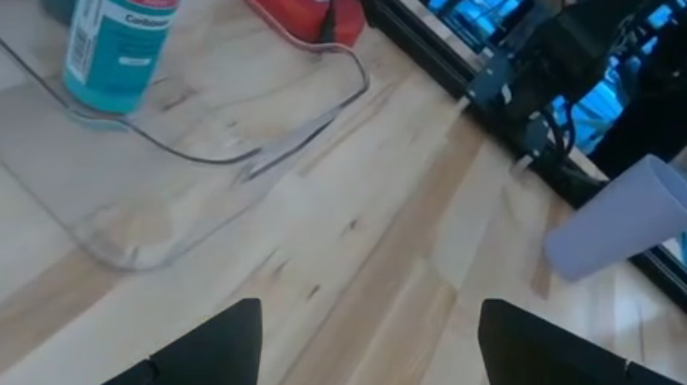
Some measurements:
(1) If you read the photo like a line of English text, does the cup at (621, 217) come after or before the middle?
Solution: After.
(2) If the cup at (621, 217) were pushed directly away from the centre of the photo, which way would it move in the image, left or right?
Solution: Right.
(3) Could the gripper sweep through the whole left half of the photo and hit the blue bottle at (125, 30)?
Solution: Yes.
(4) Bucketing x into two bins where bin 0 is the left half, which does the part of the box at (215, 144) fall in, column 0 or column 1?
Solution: Column 0.
